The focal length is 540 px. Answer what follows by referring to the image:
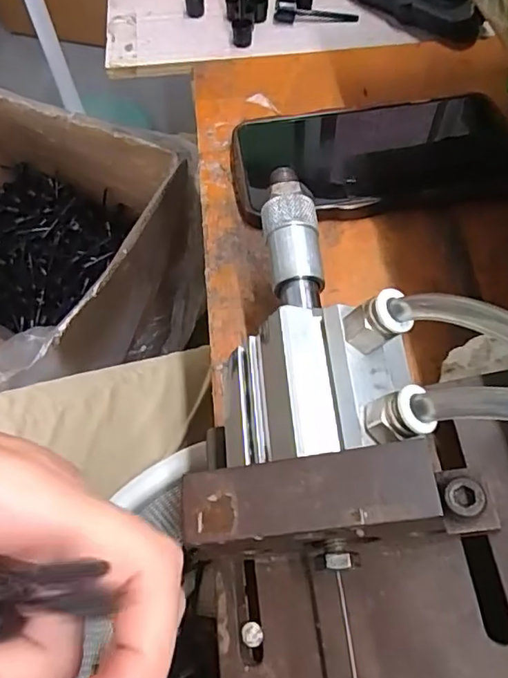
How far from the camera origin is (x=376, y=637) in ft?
0.637

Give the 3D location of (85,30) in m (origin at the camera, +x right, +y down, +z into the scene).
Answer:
(-0.465, -0.850, 1.415)

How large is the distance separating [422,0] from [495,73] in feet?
0.243

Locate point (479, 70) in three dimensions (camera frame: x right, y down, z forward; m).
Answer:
(0.156, -0.188, 0.369)

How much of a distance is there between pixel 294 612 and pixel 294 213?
0.503ft

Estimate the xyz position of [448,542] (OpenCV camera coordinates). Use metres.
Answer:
(0.068, 0.070, 0.198)

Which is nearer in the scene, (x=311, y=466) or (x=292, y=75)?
(x=311, y=466)

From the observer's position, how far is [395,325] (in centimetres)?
16.8

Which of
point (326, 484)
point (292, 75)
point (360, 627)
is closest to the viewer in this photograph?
point (326, 484)

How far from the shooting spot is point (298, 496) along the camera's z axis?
5.93 inches

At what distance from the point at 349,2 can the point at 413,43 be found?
7.1cm

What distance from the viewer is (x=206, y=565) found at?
1.628 feet

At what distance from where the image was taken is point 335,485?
0.149 metres

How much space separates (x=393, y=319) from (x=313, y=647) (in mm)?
120

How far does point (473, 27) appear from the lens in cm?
36.5

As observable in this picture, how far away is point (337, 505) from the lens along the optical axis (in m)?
0.147

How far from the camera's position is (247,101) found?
1.175 ft

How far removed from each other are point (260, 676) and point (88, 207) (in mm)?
870

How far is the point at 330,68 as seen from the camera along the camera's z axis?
37.5 centimetres

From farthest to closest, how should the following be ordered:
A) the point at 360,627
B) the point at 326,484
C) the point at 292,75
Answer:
the point at 292,75, the point at 360,627, the point at 326,484

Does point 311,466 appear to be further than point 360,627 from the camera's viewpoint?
No

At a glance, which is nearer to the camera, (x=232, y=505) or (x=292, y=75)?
(x=232, y=505)

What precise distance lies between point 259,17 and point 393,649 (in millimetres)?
401
